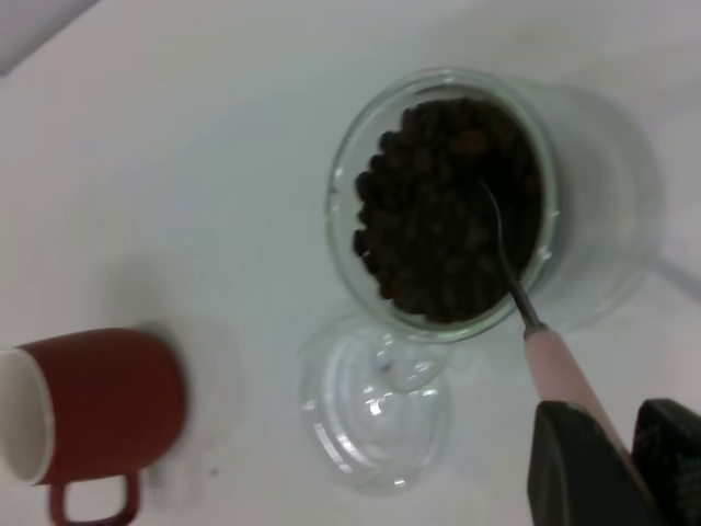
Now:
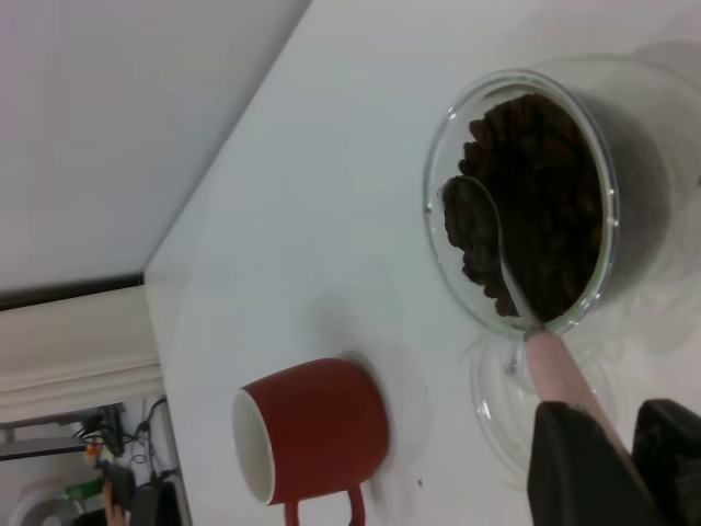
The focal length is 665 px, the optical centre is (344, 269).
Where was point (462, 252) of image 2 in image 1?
[362, 240]
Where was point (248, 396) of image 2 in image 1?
[28, 358]
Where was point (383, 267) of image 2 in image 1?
[216, 241]
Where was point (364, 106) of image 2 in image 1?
[227, 65]
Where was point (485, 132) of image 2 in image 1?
[413, 124]
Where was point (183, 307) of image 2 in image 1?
out of view
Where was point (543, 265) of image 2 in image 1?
[445, 268]
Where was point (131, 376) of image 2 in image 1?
out of view
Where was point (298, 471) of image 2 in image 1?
[79, 450]
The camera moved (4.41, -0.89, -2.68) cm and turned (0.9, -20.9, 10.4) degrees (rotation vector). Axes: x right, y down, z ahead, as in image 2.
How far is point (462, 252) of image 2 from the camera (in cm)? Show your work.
In image 1: (362, 240)
Lens distortion: small
Without the rotation = (362, 240) rotated by (-0.9, 20.9, -10.4) degrees = (612, 222)
Disparity in x = 612 - 462 = 150 px
Pixels from centre = 612 - 344 = 268 px
Depth = (focal length · move right - pixels from centre · move ahead) / disparity = (665 · 4.41 - 268 · (-2.68)) / 150 = (2932.65 - (-718.24)) / 150 = 3650.89 / 150 = 24.3 cm
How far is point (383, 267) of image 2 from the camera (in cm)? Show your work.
In image 1: (216, 241)
Lens distortion: small
Without the rotation = (216, 241) rotated by (-0.9, 20.9, -10.4) degrees = (458, 253)
Disparity in x = 458 - 383 = 75 px
Pixels from centre = 458 - 344 = 114 px
Depth = (focal length · move right - pixels from centre · move ahead) / disparity = (665 · 4.41 - 114 · (-2.68)) / 75 = (2932.65 - (-305.52)) / 75 = 3238.17 / 75 = 43.2 cm
